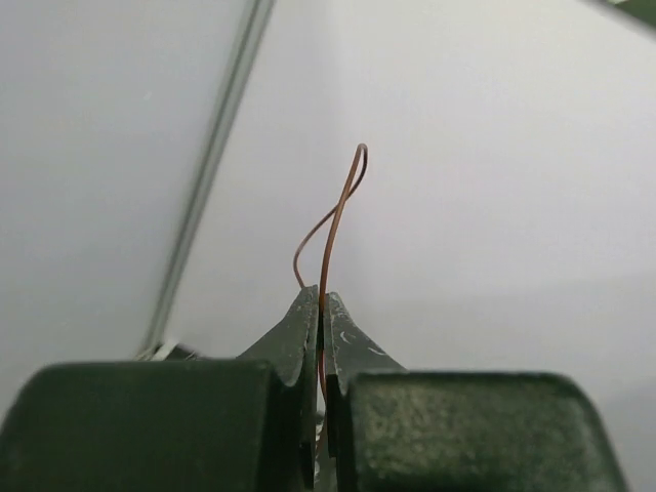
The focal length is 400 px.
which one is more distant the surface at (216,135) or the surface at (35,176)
Farther: the surface at (216,135)
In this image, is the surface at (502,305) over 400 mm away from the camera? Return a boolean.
true
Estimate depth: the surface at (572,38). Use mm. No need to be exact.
It's about 577 mm away.
